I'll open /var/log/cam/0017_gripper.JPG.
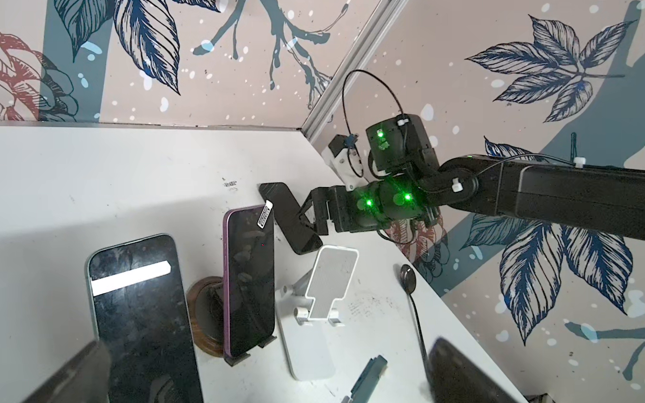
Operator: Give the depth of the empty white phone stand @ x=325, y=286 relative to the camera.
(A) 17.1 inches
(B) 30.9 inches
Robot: (A) 17.1 inches
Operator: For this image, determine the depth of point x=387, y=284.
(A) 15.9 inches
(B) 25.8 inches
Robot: (B) 25.8 inches
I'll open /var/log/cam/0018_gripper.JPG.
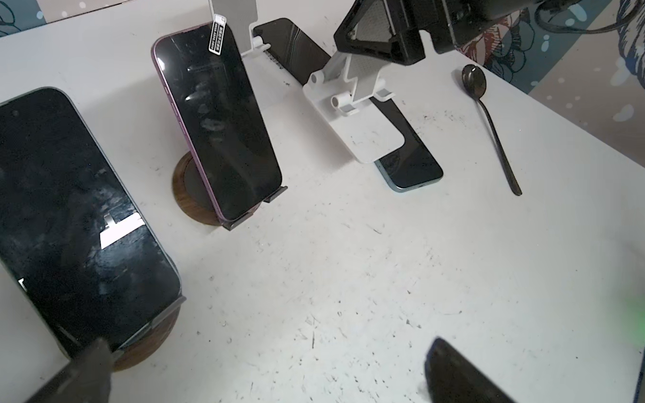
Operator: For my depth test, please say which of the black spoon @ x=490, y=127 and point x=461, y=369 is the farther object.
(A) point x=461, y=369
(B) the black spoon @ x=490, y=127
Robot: (B) the black spoon @ x=490, y=127
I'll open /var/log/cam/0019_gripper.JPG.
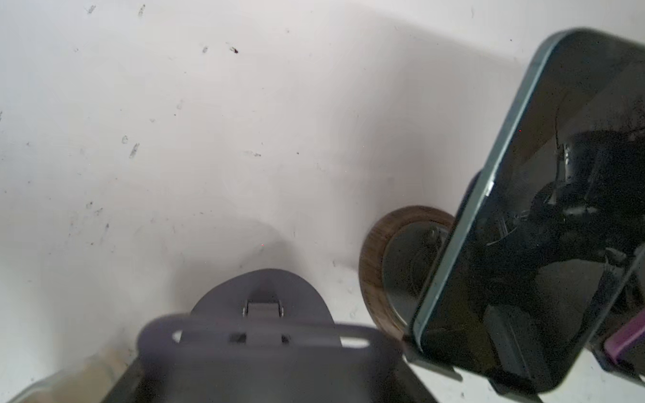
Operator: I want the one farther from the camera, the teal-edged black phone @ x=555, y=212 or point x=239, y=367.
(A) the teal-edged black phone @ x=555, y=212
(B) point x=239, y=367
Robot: (A) the teal-edged black phone @ x=555, y=212
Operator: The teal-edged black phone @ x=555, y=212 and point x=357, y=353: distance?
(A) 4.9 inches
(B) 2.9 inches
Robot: (A) 4.9 inches
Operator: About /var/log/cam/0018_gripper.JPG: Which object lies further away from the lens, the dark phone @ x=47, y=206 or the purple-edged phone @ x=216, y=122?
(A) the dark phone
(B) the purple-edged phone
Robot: (B) the purple-edged phone
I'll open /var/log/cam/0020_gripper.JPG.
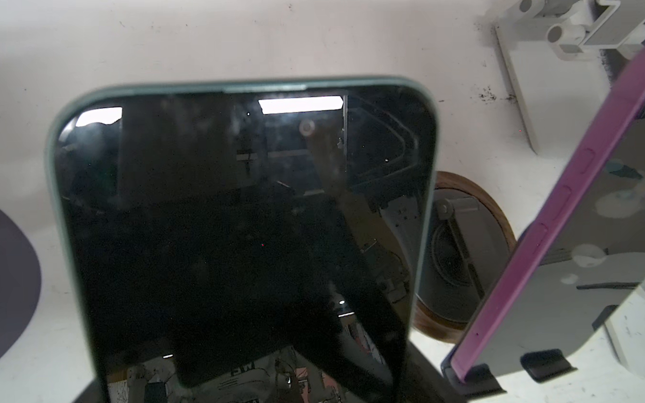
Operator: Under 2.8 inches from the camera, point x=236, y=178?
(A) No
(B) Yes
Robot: (B) Yes
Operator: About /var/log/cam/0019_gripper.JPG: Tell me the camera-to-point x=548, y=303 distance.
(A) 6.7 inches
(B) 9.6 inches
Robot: (A) 6.7 inches
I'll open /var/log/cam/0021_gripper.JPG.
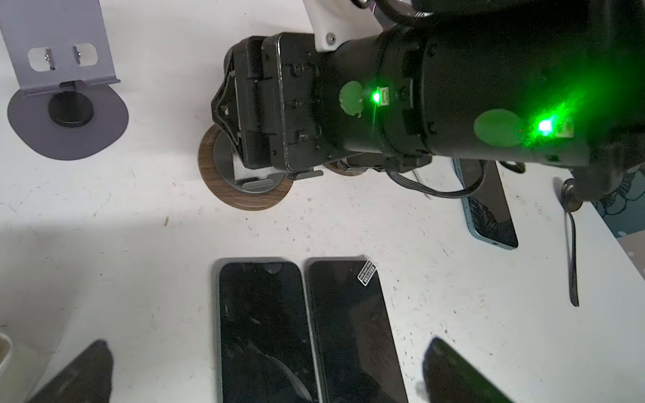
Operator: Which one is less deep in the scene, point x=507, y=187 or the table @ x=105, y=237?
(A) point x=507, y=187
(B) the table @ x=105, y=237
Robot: (B) the table @ x=105, y=237
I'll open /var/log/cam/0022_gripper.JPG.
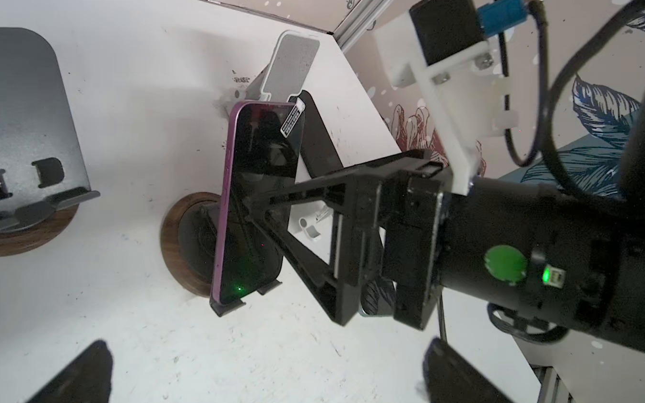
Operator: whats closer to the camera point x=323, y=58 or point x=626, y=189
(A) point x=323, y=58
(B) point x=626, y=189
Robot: (B) point x=626, y=189
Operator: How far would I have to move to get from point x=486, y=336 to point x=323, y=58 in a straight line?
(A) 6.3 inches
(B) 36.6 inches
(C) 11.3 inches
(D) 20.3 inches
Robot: (D) 20.3 inches
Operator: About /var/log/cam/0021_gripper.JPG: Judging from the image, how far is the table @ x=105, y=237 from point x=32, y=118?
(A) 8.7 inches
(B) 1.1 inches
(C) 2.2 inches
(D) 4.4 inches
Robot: (D) 4.4 inches
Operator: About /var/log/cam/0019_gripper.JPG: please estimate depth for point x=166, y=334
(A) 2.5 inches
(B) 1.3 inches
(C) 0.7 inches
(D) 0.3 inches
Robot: (A) 2.5 inches
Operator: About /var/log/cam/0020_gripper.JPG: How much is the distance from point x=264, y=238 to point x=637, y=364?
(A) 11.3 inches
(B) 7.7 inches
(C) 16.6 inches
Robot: (A) 11.3 inches
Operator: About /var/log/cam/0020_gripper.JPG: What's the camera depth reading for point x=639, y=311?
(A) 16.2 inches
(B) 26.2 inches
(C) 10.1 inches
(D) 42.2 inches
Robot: (C) 10.1 inches
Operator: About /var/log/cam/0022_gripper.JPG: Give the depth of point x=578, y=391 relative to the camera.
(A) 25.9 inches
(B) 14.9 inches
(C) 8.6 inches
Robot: (A) 25.9 inches
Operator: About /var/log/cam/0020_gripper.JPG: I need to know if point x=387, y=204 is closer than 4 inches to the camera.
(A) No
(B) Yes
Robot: (B) Yes
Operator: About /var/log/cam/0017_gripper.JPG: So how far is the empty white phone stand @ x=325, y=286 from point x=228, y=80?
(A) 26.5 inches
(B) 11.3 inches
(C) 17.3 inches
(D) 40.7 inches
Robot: (C) 17.3 inches
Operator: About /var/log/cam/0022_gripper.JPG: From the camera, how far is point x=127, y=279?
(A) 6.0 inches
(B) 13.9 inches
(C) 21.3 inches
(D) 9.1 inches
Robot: (D) 9.1 inches
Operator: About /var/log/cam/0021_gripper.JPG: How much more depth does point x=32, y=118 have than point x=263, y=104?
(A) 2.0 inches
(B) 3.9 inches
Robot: (A) 2.0 inches
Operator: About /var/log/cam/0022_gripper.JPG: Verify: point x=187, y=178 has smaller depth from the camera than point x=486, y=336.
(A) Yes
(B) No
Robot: (A) Yes
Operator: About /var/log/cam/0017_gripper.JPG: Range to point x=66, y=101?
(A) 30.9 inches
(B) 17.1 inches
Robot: (B) 17.1 inches
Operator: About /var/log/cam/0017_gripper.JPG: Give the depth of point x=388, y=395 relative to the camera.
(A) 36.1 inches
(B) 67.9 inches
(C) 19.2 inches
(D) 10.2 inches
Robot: (C) 19.2 inches
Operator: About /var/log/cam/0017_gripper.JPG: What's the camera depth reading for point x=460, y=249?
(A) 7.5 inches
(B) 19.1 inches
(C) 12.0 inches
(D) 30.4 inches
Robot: (D) 30.4 inches
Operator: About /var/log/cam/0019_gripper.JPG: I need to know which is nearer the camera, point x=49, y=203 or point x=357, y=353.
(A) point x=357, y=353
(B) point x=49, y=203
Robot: (A) point x=357, y=353
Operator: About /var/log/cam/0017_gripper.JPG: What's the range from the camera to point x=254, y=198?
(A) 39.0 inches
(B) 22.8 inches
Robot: (B) 22.8 inches
